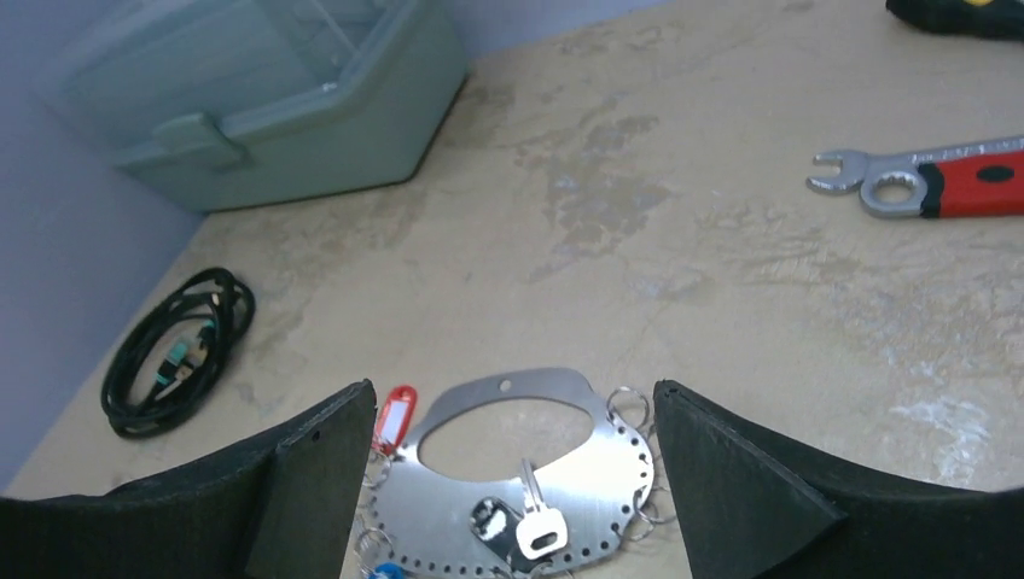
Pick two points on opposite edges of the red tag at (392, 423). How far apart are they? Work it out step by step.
Physical size ≈ 4.7 cm
Opposite edges: (381, 451), (408, 385)
Size in pixels = √((408 − 381)² + (451 − 385)²) = 71 px
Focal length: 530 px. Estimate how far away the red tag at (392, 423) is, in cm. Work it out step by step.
Depth = focal length × physical size ÷ size in pixels = 530 × 4.7 ÷ 71 = 35.1 cm
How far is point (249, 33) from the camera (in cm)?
40.8
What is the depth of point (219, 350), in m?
0.459
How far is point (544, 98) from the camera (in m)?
0.503
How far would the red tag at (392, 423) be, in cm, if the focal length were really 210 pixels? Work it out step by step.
Depth = focal length × physical size ÷ size in pixels = 210 × 4.7 ÷ 71 = 13.9 cm
